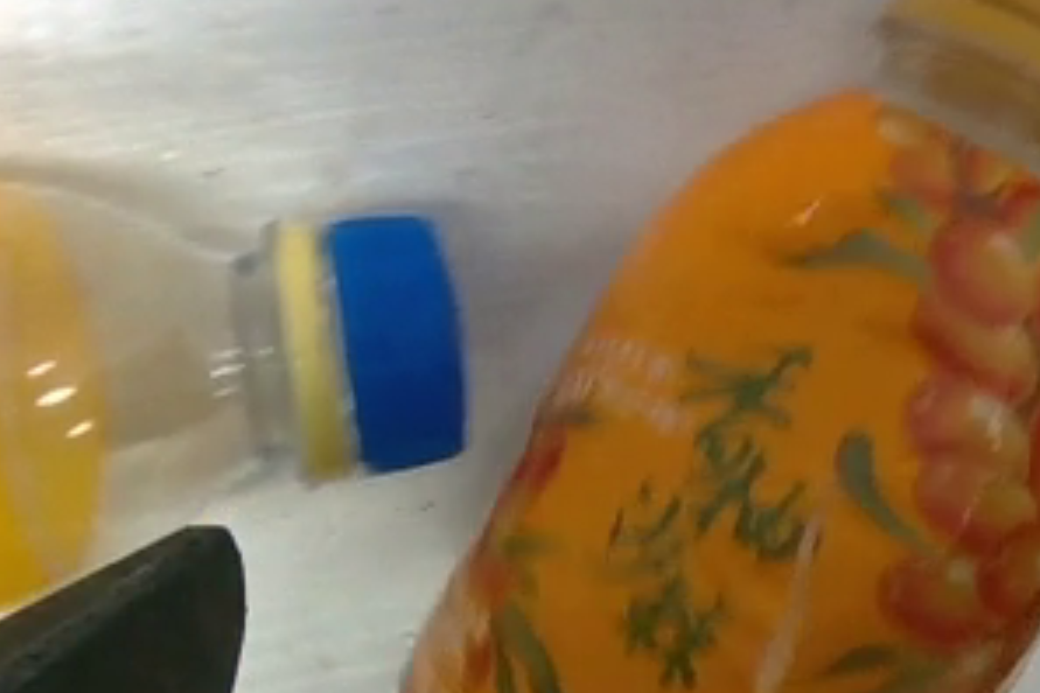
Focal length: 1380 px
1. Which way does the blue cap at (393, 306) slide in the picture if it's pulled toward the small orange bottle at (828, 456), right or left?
right
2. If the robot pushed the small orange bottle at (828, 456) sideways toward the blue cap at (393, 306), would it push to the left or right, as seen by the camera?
left
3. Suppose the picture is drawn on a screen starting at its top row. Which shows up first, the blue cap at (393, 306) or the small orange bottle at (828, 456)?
the blue cap
